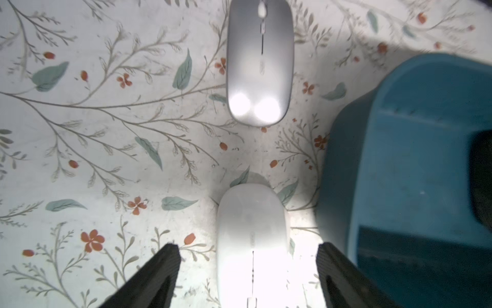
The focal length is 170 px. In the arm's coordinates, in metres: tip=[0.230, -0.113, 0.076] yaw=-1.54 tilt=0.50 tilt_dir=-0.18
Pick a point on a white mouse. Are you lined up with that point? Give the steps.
White mouse: at (252, 216)
Spot straight below the gripper: (239, 223)
Error right in the picture ≈ 0.010 m
Error up in the picture ≈ 0.005 m
Picture right, in the arm's axes = (cos(yaw), sin(yaw)) = (cos(-1.54), sin(-1.54)) = (0.031, -1.000)
Picture up, in the arm's axes = (-sin(yaw), cos(yaw)) = (1.000, 0.031)
Move = error right * picture right + error up * picture up = 0.010 * (0.031, -1.000) + 0.005 * (1.000, 0.031) = (0.005, -0.010) m
New position = tip + move = (0.230, -0.113) + (0.005, -0.010) = (0.235, -0.123) m
Length of the move = sqrt(0.005^2 + (-0.010)^2) = 0.011 m
Lined up (within 0.02 m)? 0.011 < 0.02, so yes
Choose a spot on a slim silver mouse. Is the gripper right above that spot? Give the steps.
Slim silver mouse: at (260, 35)
Spot straight below the gripper: (239, 223)
Error right in the picture ≈ 0.018 m
Error up in the picture ≈ 0.141 m
Picture right, in the arm's axes = (cos(yaw), sin(yaw)) = (cos(-1.54), sin(-1.54)) = (0.031, -1.000)
Picture up, in the arm's axes = (-sin(yaw), cos(yaw)) = (1.000, 0.031)
Move = error right * picture right + error up * picture up = 0.018 * (0.031, -1.000) + 0.141 * (1.000, 0.031) = (0.142, -0.014) m
New position = tip + move = (0.230, -0.113) + (0.142, -0.014) = (0.372, -0.127) m
Length of the move = sqrt(0.142^2 + (-0.014)^2) = 0.143 m
Lined up (within 0.02 m)? 0.143 >= 0.02, so no
